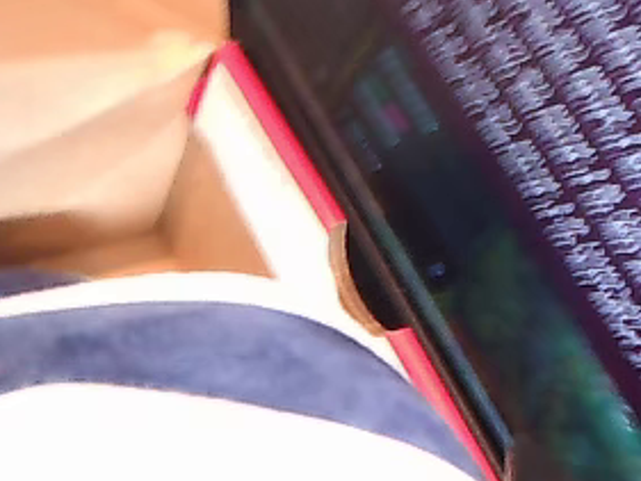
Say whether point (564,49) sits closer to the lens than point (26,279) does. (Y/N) Y
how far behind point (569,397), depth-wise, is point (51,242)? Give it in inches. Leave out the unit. 5.4
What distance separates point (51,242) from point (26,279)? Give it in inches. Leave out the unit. 2.1
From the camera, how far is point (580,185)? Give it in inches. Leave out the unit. 10.6
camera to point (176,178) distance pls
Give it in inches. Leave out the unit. 16.7
